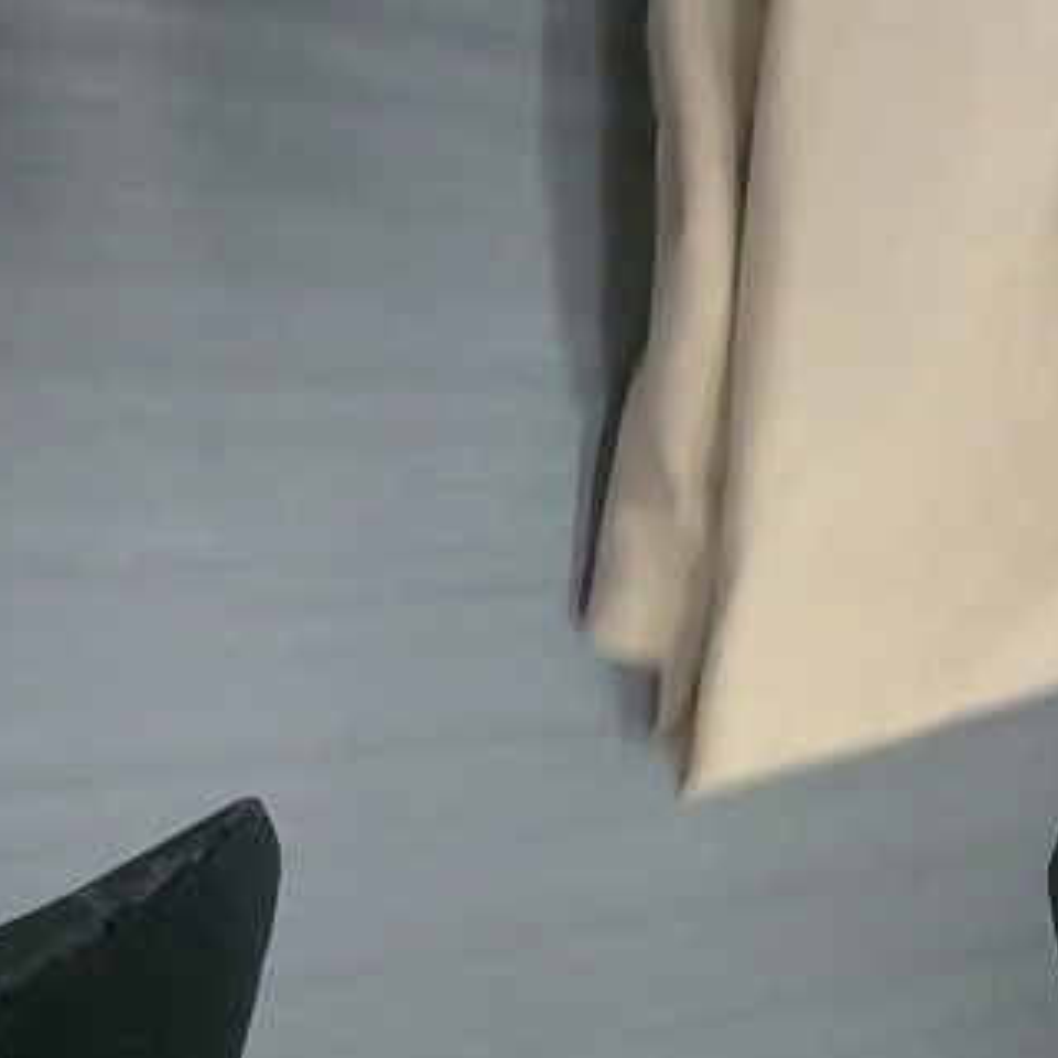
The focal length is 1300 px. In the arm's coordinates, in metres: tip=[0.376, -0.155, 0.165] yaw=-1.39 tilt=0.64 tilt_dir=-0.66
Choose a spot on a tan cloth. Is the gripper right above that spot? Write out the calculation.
Tan cloth: pixel (1056, 160)
Going straight down, the gripper lands at: (323, 463)
Error right in the image ≈ 0.168 m
Error up in the image ≈ 0.053 m
Image right, in the arm's axes = (cos(yaw), sin(yaw)) = (cos(-1.39), sin(-1.39)) = (0.180, -0.984)
Image up, in the arm's axes = (-sin(yaw), cos(yaw)) = (0.984, 0.180)
Move = error right × image right + error up × image up = 0.168 × (0.180, -0.984) + 0.053 × (0.984, 0.180) = (0.082, -0.156) m
New position = tip + move = (0.376, -0.155) + (0.082, -0.156) = (0.458, -0.311) m
Length of the move = √(0.082² + (-0.156)²) = 0.176 m
Lined up (within 0.02 m)? 0.176 ≥ 0.02, so no
